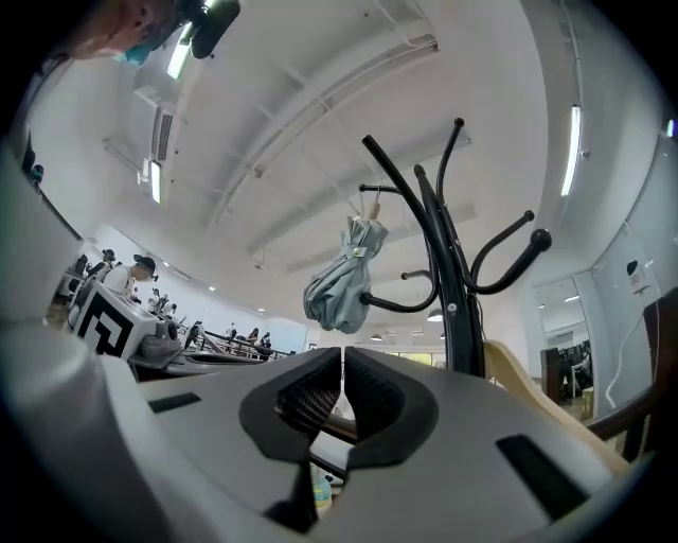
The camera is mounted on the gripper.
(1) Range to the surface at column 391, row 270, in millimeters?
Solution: 4423
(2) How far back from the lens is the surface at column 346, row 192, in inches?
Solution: 99.9
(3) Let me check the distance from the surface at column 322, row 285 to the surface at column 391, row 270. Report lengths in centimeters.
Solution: 442.5
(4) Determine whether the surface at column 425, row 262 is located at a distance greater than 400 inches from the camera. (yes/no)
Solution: No
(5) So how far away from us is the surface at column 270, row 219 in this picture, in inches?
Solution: 129.6
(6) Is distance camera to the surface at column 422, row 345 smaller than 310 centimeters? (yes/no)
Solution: No
